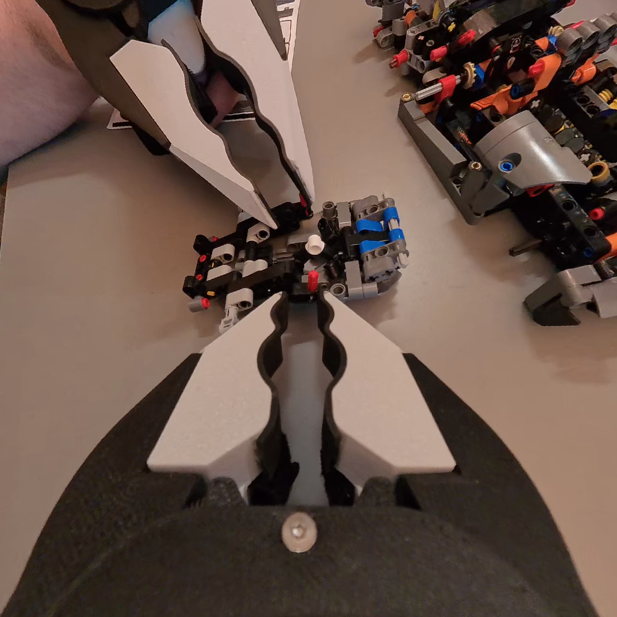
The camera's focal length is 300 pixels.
> Which of the red pin @ (312, 279) and the printed sheet @ (286, 2) is the camera farther from?
printed sheet
> Which of pixel (425, 448) and pixel (522, 133) is the camera farther from?
pixel (522, 133)
> Which of pixel (194, 398) and pixel (580, 271) is the camera farther from?
pixel (580, 271)
> Which of pixel (448, 347) and pixel (245, 372) is the camera farther from?
pixel (448, 347)
> the depth at pixel (471, 389) in cm? Just the number.
15.2
